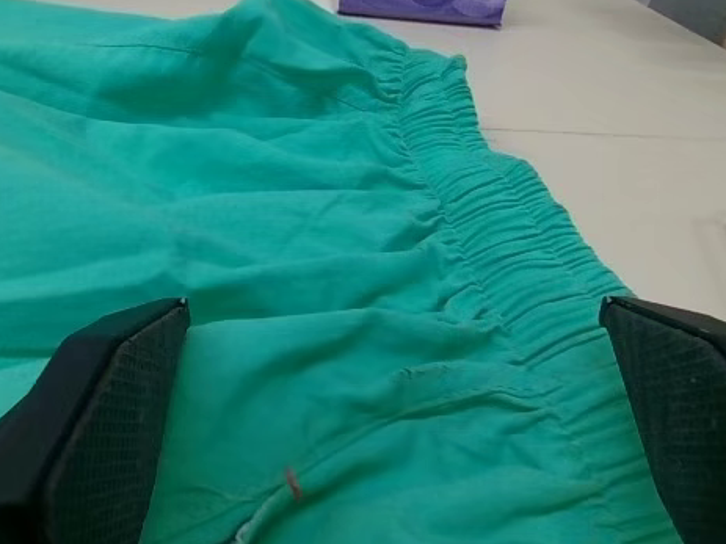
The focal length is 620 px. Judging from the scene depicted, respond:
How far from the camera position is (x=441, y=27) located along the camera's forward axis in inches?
15.98

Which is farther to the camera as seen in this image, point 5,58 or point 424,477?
point 5,58

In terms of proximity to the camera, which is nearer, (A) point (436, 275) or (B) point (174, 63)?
(A) point (436, 275)

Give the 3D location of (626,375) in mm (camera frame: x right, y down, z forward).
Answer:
(39, 15, 93)

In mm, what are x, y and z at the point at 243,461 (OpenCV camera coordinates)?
(-18, 29, 94)

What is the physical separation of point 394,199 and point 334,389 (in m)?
0.07

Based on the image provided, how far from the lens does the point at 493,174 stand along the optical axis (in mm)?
161

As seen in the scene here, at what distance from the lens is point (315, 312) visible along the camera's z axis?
0.399 feet

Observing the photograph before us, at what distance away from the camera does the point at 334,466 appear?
9.7 cm

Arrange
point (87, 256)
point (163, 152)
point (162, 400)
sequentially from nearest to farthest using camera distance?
point (162, 400) < point (87, 256) < point (163, 152)

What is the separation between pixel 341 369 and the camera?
0.11 meters

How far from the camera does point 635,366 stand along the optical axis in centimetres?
9.3

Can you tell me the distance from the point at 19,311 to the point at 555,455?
3.68 inches

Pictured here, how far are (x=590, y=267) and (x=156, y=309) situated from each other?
90 mm

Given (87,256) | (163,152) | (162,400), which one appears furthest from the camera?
(163,152)

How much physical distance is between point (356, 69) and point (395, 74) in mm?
15

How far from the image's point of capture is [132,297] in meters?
0.11

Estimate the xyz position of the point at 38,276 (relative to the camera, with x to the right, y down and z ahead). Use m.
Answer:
(-0.060, 0.001, 0.110)

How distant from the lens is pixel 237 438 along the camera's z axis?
0.315 ft

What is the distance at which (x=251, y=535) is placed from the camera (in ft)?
0.28

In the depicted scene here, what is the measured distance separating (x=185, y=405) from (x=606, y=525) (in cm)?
6.6

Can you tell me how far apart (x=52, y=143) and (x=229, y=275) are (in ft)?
0.23

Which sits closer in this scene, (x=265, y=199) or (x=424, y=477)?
(x=424, y=477)
